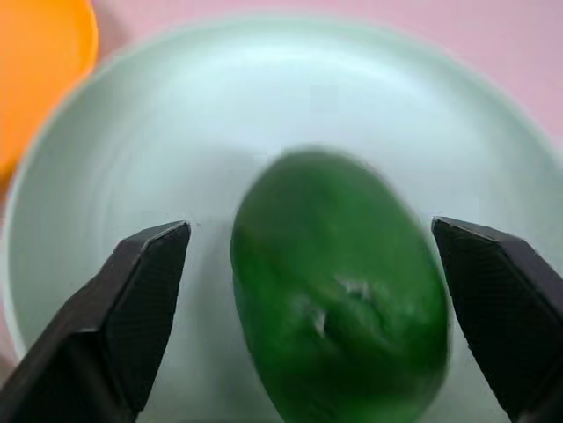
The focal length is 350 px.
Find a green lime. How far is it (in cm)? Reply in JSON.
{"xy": [339, 295], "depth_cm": 7.2}
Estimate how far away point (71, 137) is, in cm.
12.5
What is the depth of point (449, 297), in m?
0.092
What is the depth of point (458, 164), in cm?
14.6
